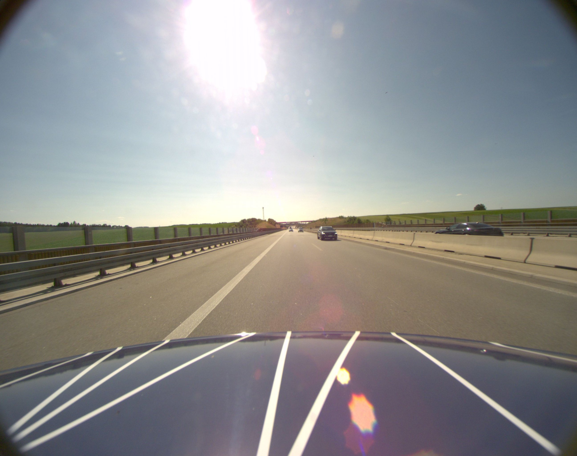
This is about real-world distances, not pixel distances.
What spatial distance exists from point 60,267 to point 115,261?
132 inches

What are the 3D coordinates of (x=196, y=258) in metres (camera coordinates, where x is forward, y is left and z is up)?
(12.03, 5.56, -1.68)

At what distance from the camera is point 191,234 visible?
1584cm

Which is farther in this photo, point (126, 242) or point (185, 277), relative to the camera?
point (126, 242)

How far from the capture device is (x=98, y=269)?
21.8 ft

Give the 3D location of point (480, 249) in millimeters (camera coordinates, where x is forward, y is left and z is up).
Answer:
(8089, -7613, -766)

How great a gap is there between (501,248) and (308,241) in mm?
18150

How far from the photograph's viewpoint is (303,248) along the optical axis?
54.0 ft

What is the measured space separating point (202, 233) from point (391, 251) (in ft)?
49.3

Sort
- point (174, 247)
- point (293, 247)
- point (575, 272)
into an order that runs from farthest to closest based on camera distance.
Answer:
point (293, 247)
point (174, 247)
point (575, 272)

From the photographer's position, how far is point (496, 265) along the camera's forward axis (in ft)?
24.2

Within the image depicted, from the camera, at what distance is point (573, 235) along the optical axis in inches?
377

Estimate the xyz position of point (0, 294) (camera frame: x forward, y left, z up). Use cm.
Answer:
(436, 622, -137)

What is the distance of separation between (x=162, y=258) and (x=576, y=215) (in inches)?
1185

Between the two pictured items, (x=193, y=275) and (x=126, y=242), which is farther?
(x=126, y=242)

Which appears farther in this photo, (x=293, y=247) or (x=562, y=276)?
(x=293, y=247)

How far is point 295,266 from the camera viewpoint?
8.60 meters

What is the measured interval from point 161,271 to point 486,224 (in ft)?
104

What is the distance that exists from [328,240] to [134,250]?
20.1m

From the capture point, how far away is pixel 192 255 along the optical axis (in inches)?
520

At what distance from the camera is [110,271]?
27.4ft

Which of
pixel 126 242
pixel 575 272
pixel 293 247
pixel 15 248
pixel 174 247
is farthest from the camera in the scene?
pixel 293 247

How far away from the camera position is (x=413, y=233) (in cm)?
3667
